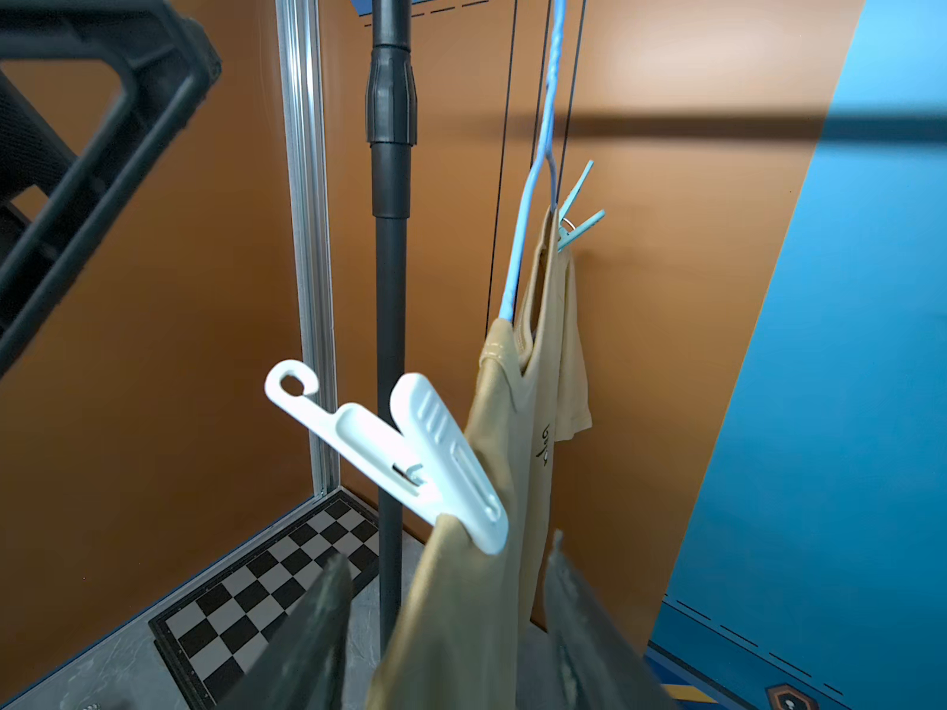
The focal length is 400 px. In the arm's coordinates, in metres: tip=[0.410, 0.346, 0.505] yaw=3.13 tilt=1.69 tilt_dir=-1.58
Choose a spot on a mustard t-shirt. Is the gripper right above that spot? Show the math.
Mustard t-shirt: pixel (445, 614)
Where the gripper would land: (451, 573)
Gap right in the picture ≈ -0.001 m
Gap up in the picture ≈ -0.005 m
Picture right, in the arm's axes = (cos(yaw), sin(yaw)) = (cos(3.13), sin(3.13)) = (-1.000, 0.012)
Picture up, in the arm's axes = (-sin(yaw), cos(yaw)) = (-0.012, -1.000)
Move = gap right × picture right + gap up × picture up = -0.001 × (-1.000, 0.012) + (-0.005) × (-0.012, -1.000) = (0.001, 0.005) m
Target = tip + move = (0.410, 0.346) + (0.001, 0.005) = (0.411, 0.351) m
Distance to move = √(0.001² + 0.005²) = 0.005 m
Lined up (within 0.02 m)? 0.005 < 0.02, so yes
